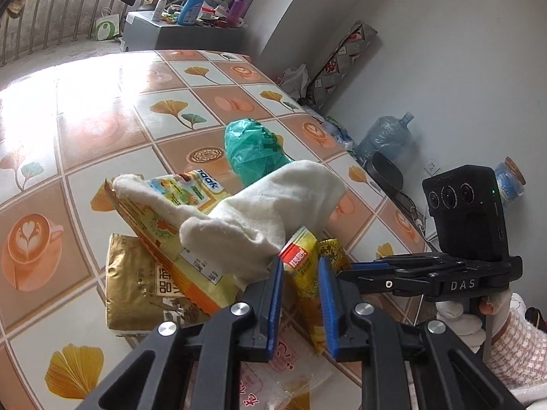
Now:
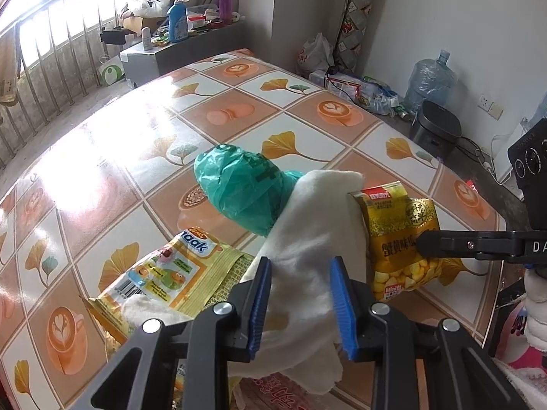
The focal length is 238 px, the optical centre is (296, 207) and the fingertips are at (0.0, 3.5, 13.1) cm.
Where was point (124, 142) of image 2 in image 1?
[138, 90]
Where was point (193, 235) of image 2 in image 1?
[207, 175]
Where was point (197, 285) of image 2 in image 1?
[207, 209]
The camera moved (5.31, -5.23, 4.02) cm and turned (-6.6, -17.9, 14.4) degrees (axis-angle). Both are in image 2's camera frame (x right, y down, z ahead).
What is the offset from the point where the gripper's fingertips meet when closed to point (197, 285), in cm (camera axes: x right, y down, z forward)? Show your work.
Match in image 1: (207, 209)
Lens distortion: noticeable, but triangulation still works here
Without the rotation = (207, 209) rotated by (6.6, 17.9, -14.4) degrees = (284, 194)
Shift in y = 194 - 285 = -91 px
Pixels from centre = 194 - 207 = -13 px
Depth = (focal length × move down - pixels from centre × move ahead) / shift = (238 × (-5.23) - (-13) × 4.02) / (-91) = (-1244.74 - (-52.26)) / (-91) = -1192.48 / (-91) = 13.1 cm
Right of the camera ≈ -6.1 cm
Down from the camera ≈ 4.8 cm
Offset = (right, down, depth) - fingertips = (-6.1, 4.8, 13.1) - (0.0, 3.5, 13.1) = (-6.1, 1.3, 0.0) cm
Between the fingers? no
